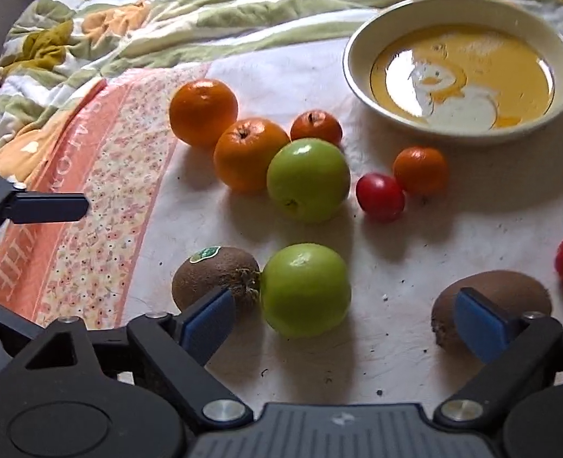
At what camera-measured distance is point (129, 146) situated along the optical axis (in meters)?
0.399

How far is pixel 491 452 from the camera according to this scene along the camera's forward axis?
0.149 feet

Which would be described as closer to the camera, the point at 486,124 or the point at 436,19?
the point at 486,124

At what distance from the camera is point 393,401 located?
20.4cm

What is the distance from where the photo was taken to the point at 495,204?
24.4 cm

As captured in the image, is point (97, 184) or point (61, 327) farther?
point (97, 184)

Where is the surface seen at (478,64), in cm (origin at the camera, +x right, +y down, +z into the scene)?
(17.1, -14.5, 30.5)

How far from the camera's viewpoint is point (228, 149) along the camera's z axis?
0.938 ft

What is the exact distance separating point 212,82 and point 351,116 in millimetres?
124

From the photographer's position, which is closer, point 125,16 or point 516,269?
point 516,269

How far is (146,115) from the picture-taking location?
1.373ft

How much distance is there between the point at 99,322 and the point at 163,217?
10.2 centimetres

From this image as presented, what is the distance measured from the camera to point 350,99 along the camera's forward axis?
33.5 centimetres

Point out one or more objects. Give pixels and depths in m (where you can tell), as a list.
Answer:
- empty yellow duck bowl [463, 81]: 0.300 m
- pink floral band [116, 225]

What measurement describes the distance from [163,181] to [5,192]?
0.174 m

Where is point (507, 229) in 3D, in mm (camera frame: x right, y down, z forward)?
(144, 2, 232)

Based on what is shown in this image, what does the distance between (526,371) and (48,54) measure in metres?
1.302

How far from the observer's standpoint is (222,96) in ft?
1.077
